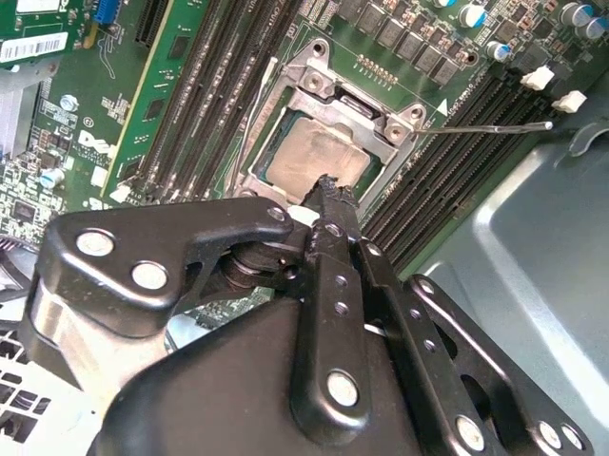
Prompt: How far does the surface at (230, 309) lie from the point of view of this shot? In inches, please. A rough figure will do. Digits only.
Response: 10

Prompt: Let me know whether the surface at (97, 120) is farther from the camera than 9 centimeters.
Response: Yes

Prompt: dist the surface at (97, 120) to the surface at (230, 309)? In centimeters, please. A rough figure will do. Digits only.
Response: 14

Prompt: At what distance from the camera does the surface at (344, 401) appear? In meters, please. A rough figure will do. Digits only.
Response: 0.06

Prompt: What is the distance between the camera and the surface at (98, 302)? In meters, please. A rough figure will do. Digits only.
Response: 0.06

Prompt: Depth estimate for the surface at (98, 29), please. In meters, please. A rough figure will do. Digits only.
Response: 0.17

